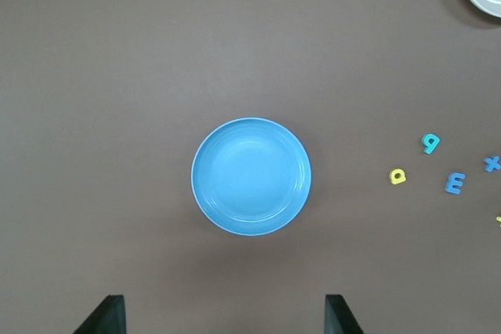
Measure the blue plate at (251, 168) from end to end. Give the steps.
Physical size ≈ 19.6 cm
Endpoints: (209, 218), (293, 134)
Apparent size = √((293 - 209)² + (218 - 134)²) = 119 px
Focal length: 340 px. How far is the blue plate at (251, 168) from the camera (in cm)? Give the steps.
Depth = focal length · physical size / apparent size = 340 · 19.6 / 119 = 56.0 cm
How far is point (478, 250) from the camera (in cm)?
61.3
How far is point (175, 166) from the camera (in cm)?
57.4
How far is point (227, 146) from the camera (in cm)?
56.5
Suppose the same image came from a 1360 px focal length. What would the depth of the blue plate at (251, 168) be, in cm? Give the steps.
Depth = focal length · physical size / apparent size = 1360 · 19.6 / 119 = 224.0 cm
